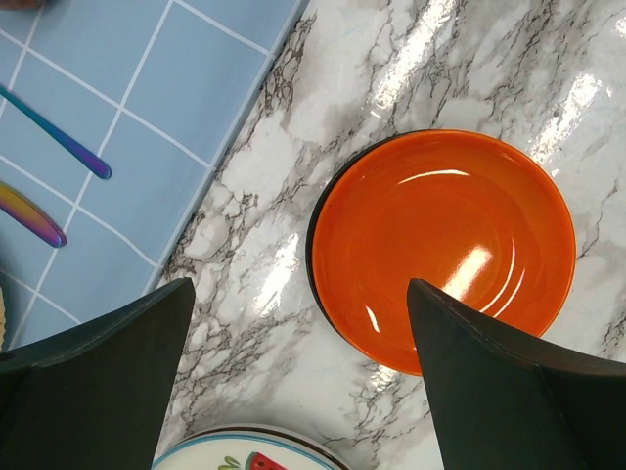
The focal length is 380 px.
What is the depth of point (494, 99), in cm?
23.8
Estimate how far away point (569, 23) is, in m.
0.23
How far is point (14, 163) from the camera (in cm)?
28.8
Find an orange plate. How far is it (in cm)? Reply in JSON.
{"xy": [453, 210], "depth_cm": 23.7}
